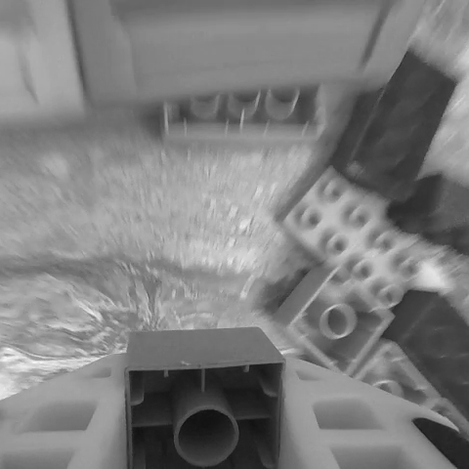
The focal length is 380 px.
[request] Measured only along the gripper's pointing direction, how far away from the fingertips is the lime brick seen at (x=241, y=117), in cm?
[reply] 8.7 cm
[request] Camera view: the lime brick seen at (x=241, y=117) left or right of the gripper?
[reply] right
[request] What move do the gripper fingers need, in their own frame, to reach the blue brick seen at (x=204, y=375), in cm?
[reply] 0.0 cm right, then 1.4 cm up, then 1.2 cm back
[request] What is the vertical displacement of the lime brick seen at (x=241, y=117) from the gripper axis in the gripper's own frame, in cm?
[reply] 4.8 cm up
